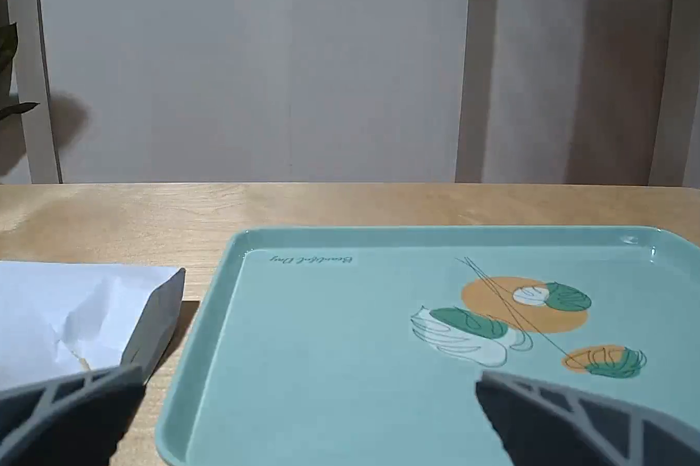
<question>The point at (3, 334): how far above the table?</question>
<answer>Roughly 3 cm</answer>
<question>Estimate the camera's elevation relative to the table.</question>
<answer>Roughly 14 cm</answer>
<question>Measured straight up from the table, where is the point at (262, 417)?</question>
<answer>Roughly 0 cm</answer>
